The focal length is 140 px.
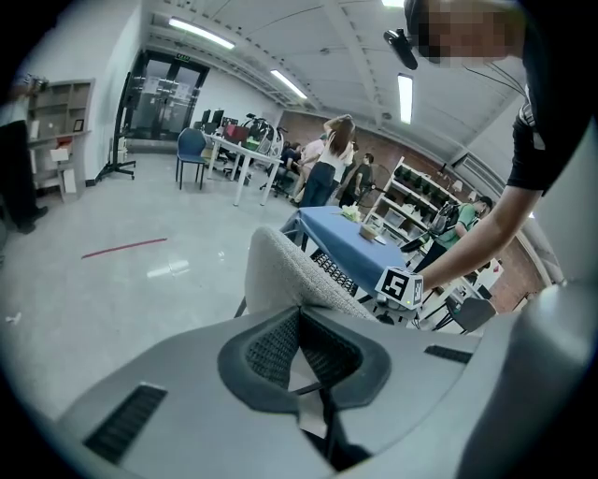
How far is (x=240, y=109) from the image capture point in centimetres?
365.1

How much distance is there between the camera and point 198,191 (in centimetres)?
182.1

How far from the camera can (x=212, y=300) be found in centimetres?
76.4

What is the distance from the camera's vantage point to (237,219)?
166.4 cm

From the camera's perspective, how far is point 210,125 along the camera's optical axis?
2200 millimetres

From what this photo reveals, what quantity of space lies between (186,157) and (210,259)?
1.69 metres

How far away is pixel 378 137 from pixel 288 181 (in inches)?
115.12

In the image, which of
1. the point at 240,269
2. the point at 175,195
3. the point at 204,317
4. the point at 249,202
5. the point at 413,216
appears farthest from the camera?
the point at 413,216

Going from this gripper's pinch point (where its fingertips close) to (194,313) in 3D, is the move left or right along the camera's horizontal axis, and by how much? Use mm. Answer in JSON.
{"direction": "left", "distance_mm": 605}

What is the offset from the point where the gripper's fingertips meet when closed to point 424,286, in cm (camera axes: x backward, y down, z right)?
(-14.7, 6.9, 29.0)

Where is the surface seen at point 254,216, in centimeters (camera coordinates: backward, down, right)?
(-191.2, -26.1, -61.0)

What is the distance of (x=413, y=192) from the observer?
2.54 m

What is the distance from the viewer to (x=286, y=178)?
3276 millimetres

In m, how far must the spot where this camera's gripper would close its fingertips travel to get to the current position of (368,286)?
0.57

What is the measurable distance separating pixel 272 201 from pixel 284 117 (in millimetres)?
4452

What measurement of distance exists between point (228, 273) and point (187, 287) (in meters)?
0.31

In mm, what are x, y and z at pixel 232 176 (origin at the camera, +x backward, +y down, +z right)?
(-2747, -1266, -1420)

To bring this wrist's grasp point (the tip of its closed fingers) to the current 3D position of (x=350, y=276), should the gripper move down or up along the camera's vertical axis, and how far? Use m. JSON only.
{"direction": "down", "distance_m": 0.130}

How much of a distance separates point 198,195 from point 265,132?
126.1cm

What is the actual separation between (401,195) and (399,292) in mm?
3901

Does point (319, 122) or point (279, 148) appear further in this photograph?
point (319, 122)

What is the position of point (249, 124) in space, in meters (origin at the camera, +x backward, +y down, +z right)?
(-1.647, -1.570, -0.701)

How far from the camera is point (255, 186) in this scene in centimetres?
307.0

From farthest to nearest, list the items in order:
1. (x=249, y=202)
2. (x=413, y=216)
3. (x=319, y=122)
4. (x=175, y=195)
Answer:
(x=319, y=122)
(x=413, y=216)
(x=249, y=202)
(x=175, y=195)

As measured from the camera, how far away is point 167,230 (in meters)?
1.01

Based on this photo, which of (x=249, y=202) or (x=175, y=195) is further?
(x=249, y=202)

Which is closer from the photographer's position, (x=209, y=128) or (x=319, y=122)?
(x=209, y=128)
